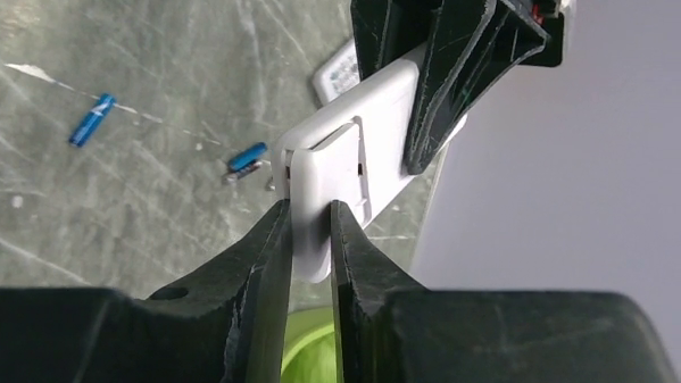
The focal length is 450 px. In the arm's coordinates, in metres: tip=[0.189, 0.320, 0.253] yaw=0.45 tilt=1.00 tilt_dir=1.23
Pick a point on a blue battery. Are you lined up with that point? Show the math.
Blue battery: at (91, 122)
Going straight down, the gripper lands at: (309, 211)
Error right in the image ≈ 0.018 m (as if seen from straight overhead; perspective puts the point's pixel left of the landing spot)
Error up in the image ≈ 0.002 m
Image right, in the arm's axes = (cos(yaw), sin(yaw)) = (cos(0.45), sin(0.45)) = (0.900, 0.435)
Image up, in the arm's axes = (-sin(yaw), cos(yaw)) = (-0.435, 0.900)
Move = error right · image right + error up · image up = 0.018 · (0.900, 0.435) + 0.002 · (-0.435, 0.900) = (0.015, 0.010) m
New position = tip + move = (0.189, 0.320) + (0.015, 0.010) = (0.204, 0.330) m
Distance to move = √(0.015² + 0.010²) = 0.018 m
Lined up (within 0.02 m)? 0.018 < 0.02, so yes
